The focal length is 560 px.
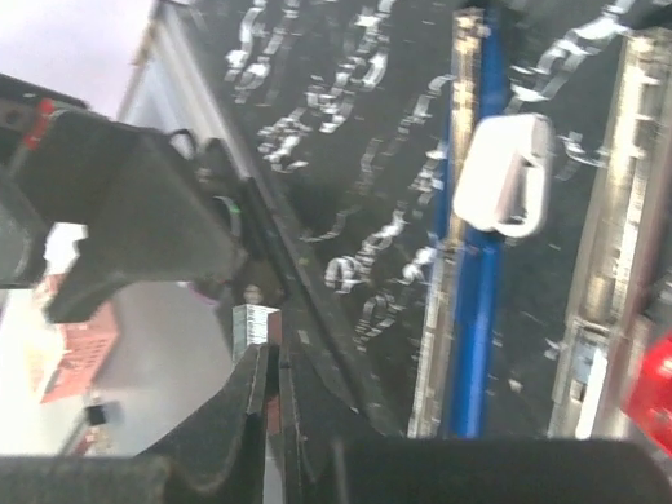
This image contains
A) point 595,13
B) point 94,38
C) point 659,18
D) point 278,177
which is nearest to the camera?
point 659,18

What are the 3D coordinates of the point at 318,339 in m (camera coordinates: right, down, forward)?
(-0.015, 0.071, 0.460)

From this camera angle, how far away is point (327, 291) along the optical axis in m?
0.451

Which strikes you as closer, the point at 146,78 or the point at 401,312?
the point at 401,312

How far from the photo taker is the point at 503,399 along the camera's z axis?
33.7cm

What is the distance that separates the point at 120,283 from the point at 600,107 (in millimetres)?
249

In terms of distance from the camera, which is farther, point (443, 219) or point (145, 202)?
point (443, 219)

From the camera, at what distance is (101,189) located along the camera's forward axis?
0.233 meters

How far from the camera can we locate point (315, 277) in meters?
0.461

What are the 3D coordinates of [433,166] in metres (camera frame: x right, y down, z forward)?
(0.062, -0.056, 0.372)

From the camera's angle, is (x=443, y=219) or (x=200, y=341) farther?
(x=200, y=341)

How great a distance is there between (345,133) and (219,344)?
0.876 ft

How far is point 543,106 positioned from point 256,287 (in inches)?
11.77

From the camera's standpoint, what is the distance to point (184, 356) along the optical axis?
2.066 feet

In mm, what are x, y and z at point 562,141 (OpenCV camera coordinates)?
(120, -59, 310)

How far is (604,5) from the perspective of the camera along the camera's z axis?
0.963 feet

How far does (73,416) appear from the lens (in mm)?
893

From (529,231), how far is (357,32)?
20.6 cm

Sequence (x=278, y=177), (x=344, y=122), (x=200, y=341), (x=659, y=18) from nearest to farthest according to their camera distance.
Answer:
(x=659, y=18)
(x=344, y=122)
(x=278, y=177)
(x=200, y=341)

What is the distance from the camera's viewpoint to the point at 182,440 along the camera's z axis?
0.088 meters

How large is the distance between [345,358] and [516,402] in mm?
144

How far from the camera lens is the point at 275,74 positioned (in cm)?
49.8

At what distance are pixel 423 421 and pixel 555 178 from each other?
0.518 feet
